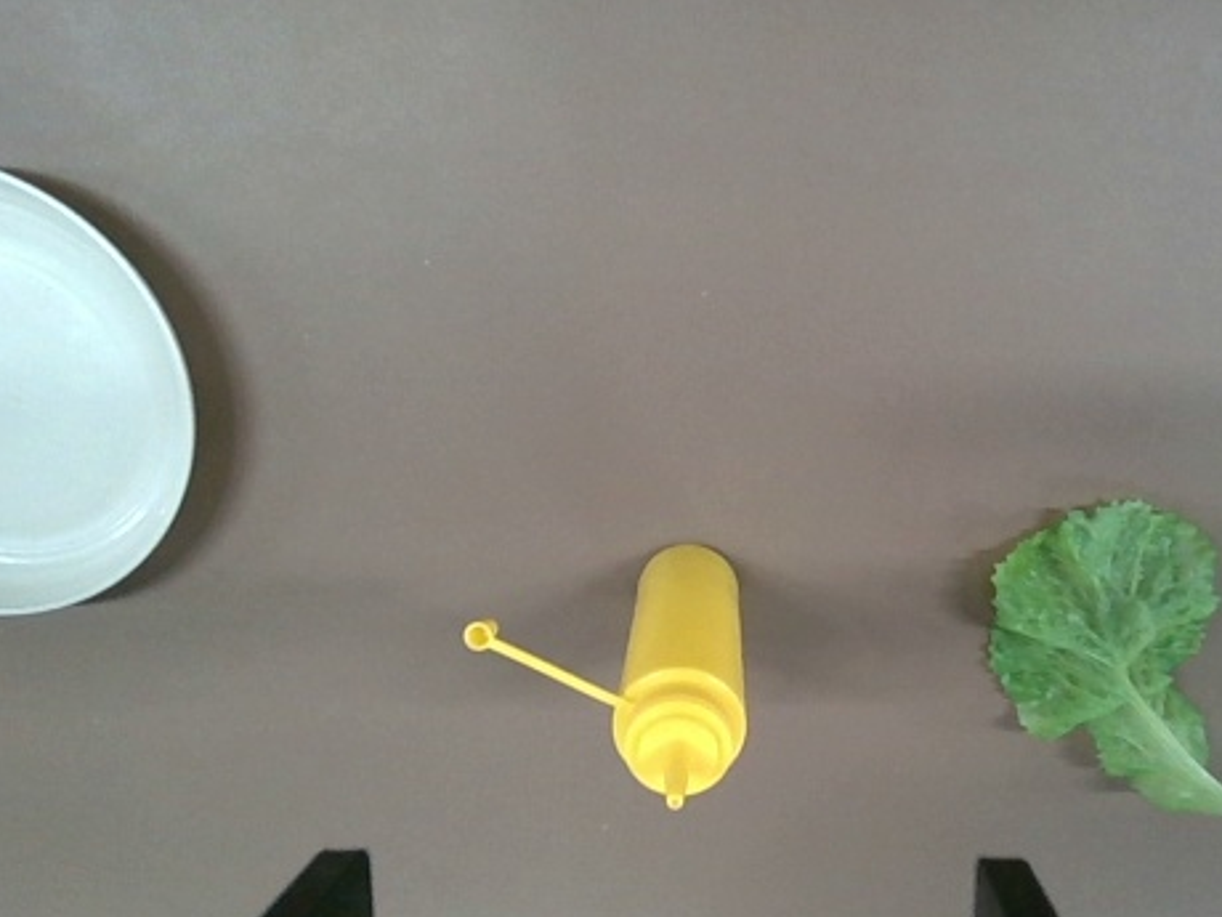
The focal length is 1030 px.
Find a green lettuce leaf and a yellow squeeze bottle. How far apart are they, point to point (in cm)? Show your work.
Green lettuce leaf: at (1106, 596), depth ≈ 48.0 cm
Yellow squeeze bottle: at (681, 721), depth ≈ 34.8 cm
Offset across the image ≈ 19.2 cm
Depth offset = 48.0 − 34.8 = 13.2 cm
Distance = √(offset across the image² + depth offset²) = √(19.2² + 13.2²) = 23.3 cm
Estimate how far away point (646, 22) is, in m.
0.421
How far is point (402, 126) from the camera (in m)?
0.430
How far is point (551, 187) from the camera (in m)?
0.439
